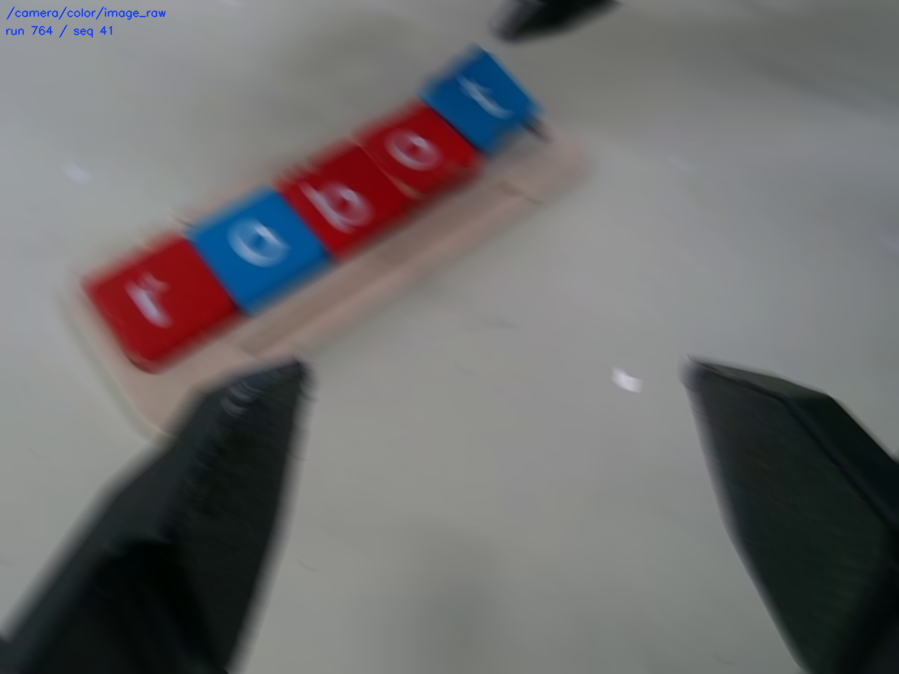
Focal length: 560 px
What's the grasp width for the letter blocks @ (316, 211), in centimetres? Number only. 3.0
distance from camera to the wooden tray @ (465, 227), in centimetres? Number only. 18.2
